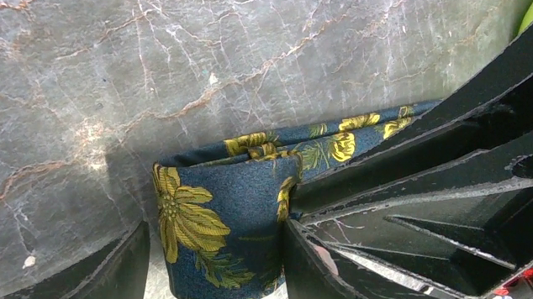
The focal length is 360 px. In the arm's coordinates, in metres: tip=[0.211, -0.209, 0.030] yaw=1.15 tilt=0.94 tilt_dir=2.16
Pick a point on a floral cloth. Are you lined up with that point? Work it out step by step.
Floral cloth: pixel (224, 184)
Where the gripper would land if lowered vertically: (214, 228)
Gap right in the picture ≈ -0.012 m (measured in the arm's xy plane; from this camera angle, the point appears right of the landing spot)
Gap up in the picture ≈ 0.022 m
Picture right, in the arm's axes = (cos(yaw), sin(yaw)) = (cos(1.15), sin(1.15)) = (0.408, 0.913)
Picture up, in the arm's axes = (-sin(yaw), cos(yaw)) = (-0.913, 0.408)
Move = gap right * picture right + gap up * picture up = -0.012 * (0.408, 0.913) + 0.022 * (-0.913, 0.408) = (-0.025, -0.002) m
New position = tip + move = (0.211, -0.209) + (-0.025, -0.002) = (0.186, -0.211) m
Distance to move = sqrt((-0.025)^2 + (-0.002)^2) = 0.025 m
Lined up (within 0.02 m)? 0.025 >= 0.02, so no
